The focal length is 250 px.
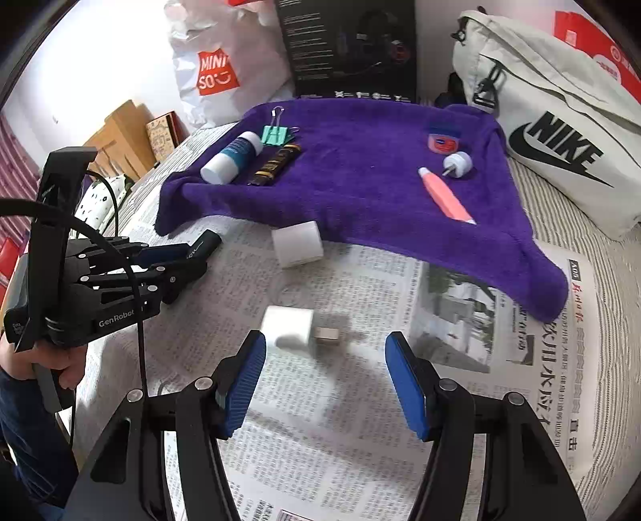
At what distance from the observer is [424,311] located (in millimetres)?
153

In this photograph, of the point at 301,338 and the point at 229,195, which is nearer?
the point at 301,338

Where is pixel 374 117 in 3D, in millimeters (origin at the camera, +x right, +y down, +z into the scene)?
(63, -202, 271)

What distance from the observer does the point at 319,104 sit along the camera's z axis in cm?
28.5

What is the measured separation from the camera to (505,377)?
11.7cm

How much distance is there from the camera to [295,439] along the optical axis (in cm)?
11.7

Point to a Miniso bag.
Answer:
(216, 72)

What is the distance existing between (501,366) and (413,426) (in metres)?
0.099

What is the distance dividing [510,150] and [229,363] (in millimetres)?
351

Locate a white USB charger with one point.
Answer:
(287, 329)

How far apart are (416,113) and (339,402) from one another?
31.7cm

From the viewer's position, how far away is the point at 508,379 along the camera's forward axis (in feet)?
0.381

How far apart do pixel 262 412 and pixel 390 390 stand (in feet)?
0.259

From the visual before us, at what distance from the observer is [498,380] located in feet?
0.387

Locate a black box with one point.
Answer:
[353,48]

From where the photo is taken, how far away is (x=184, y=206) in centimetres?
22.5

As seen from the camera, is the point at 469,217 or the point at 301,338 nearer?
the point at 301,338

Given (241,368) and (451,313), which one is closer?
(241,368)

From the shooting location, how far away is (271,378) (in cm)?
14.3

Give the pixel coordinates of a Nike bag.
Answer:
(553, 128)

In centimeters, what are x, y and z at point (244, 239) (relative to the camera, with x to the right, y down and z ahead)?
(-7.3, -3.0, 21.1)
